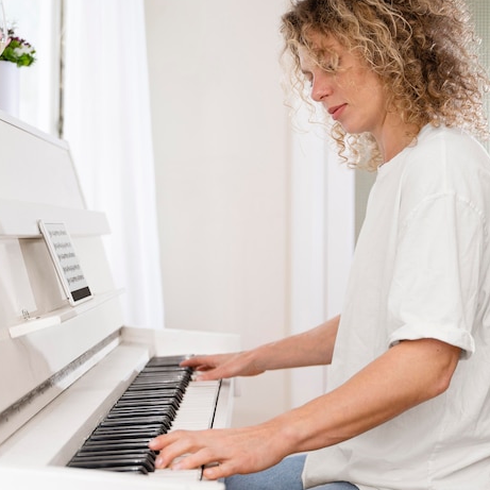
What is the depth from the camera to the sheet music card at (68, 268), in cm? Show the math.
Edge pixels: (49, 222), (81, 302)
Physical size across the line of sight ≈ 14.9 cm
Size in pixels = √((81 − 49)² + (302 − 222)²) = 86 px
Focal length ≈ 790 px
Depth = focal length × physical size ÷ size in pixels = 790 × 14.9 ÷ 86 = 136.9 cm
